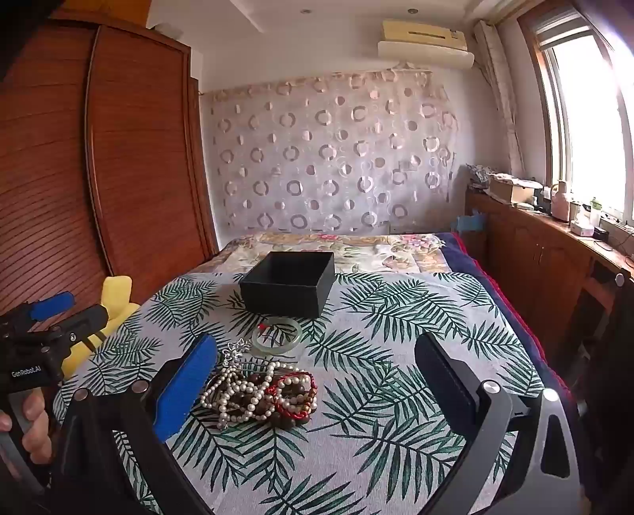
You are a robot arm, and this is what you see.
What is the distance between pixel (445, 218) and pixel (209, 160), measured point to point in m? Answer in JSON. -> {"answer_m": 2.36}
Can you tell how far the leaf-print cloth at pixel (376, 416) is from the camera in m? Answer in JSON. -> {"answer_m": 0.20}
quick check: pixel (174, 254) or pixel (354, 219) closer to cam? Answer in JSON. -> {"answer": "pixel (174, 254)"}
